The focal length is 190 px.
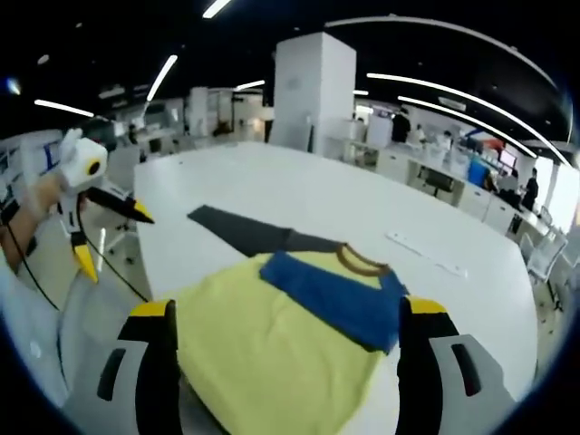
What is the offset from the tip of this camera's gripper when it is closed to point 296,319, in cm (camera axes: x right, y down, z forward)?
(0.5, 11.5, 16.2)

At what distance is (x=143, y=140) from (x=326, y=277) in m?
5.879

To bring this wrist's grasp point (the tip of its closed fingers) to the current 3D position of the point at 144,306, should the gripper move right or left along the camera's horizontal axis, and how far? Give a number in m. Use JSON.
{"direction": "left", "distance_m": 0.087}

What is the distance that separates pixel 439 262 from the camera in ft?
1.319

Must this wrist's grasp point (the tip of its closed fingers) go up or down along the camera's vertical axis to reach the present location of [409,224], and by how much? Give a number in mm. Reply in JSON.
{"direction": "up", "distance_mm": 31}

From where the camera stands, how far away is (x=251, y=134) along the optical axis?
5.881 metres

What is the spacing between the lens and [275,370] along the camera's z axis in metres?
0.209

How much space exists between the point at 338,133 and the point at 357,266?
8.642 ft

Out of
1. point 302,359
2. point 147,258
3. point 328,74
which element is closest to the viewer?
point 302,359

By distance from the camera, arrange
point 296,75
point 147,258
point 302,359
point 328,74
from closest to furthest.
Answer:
point 302,359
point 147,258
point 328,74
point 296,75

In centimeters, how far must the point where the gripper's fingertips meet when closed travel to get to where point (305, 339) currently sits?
18.8

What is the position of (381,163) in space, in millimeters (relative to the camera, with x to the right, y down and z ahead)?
(1190, -682, 2171)

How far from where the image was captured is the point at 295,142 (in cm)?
288.3

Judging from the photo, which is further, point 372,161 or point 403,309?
point 372,161

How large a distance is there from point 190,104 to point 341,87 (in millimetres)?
4688

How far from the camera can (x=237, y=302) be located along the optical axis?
1.023 feet

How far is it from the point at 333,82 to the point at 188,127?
4.648m

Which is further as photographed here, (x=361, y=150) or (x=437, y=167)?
(x=361, y=150)

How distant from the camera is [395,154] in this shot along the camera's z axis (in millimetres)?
2005

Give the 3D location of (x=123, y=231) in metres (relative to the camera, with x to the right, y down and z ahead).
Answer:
(-1.526, 0.133, 1.313)

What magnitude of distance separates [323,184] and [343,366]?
73.1cm

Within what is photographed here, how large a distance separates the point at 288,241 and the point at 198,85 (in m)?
6.440

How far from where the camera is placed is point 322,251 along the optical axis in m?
0.446

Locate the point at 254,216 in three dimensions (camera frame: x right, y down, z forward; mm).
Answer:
(-99, -4, 574)

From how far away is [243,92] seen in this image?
18.234 feet

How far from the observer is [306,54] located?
219.9 centimetres
